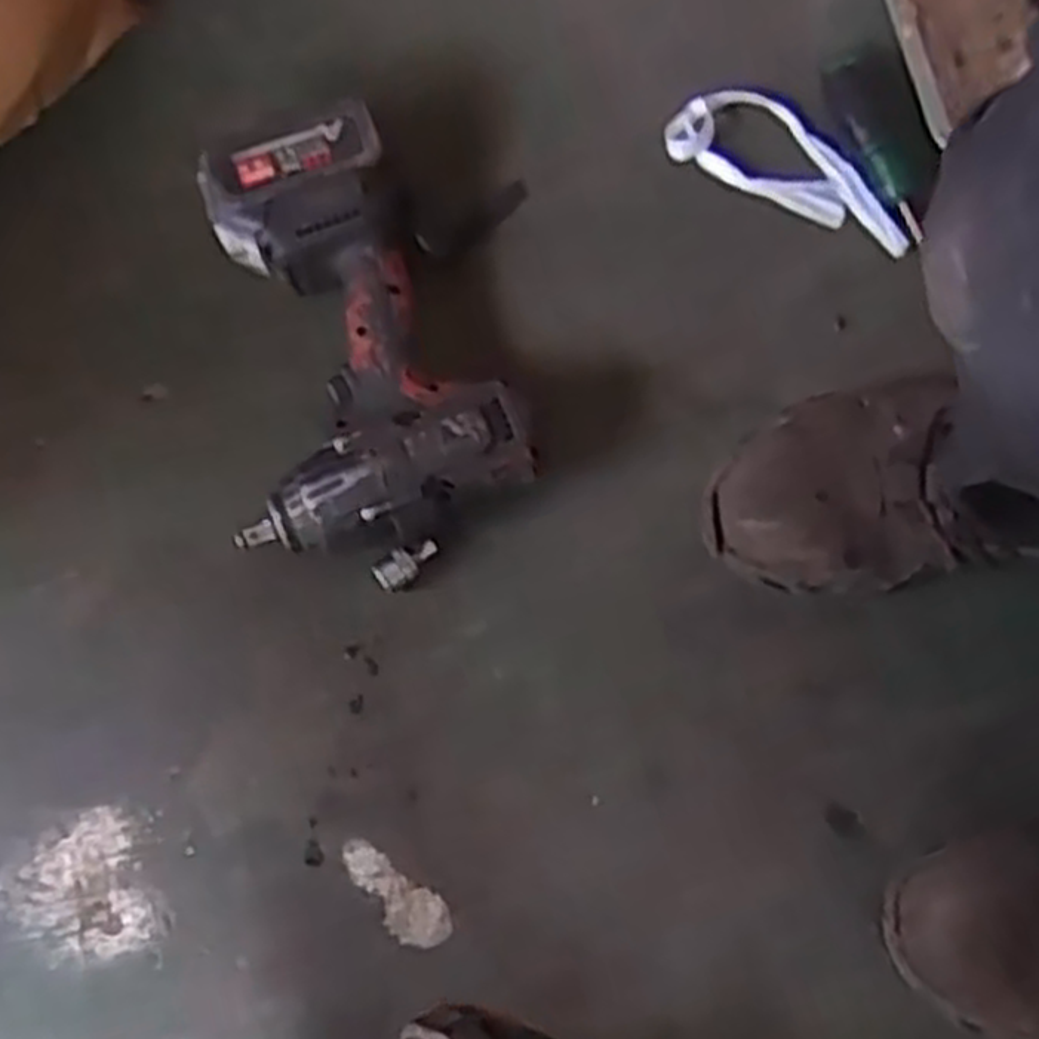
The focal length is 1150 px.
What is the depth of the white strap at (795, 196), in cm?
75.7
